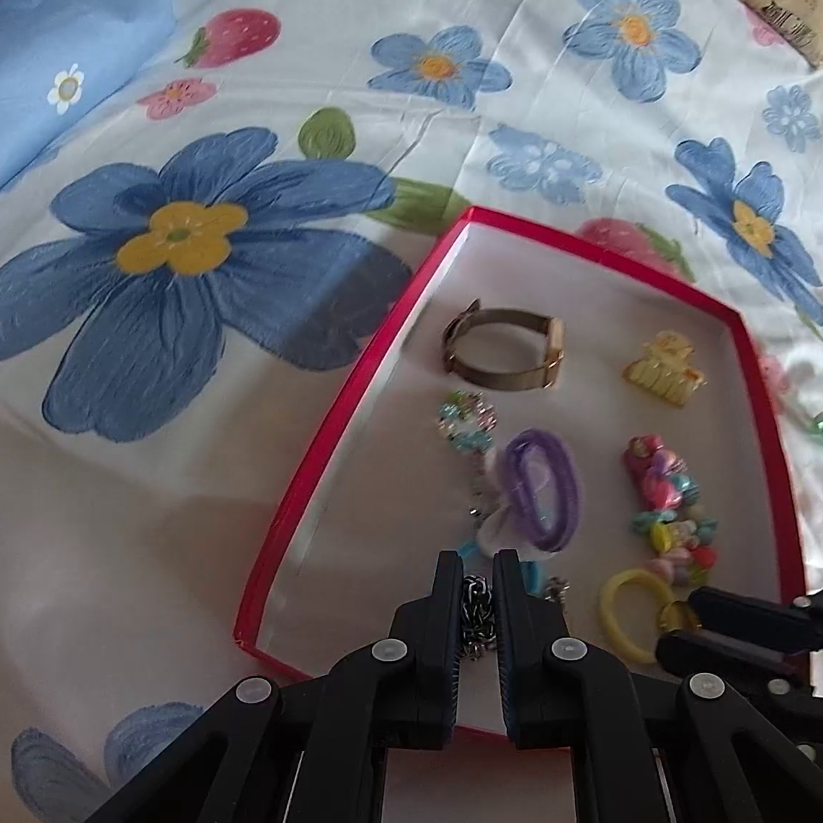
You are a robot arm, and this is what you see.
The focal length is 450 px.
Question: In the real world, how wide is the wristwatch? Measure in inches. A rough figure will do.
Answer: approx. 2 inches

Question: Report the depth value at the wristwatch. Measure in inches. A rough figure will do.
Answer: approx. 8 inches

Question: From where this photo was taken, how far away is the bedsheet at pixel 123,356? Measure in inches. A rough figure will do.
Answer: approx. 6 inches

